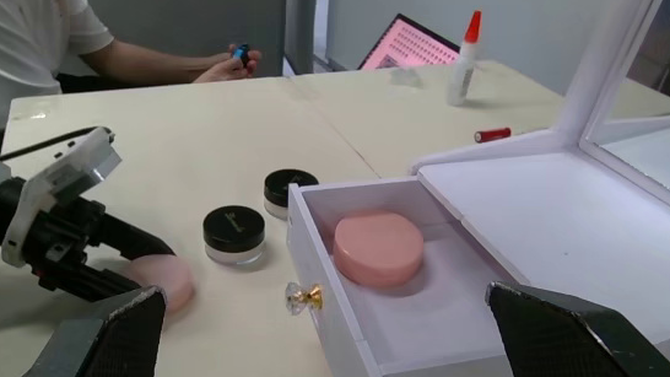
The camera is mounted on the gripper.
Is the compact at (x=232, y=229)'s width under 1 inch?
No

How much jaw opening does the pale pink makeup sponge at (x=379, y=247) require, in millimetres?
Approximately 54 millimetres

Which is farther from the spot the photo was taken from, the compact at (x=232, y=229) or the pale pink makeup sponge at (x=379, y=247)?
The compact

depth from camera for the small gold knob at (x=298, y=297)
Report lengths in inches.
Approximately 10.1 inches

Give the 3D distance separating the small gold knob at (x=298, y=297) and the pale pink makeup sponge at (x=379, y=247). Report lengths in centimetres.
Approximately 6.6 centimetres

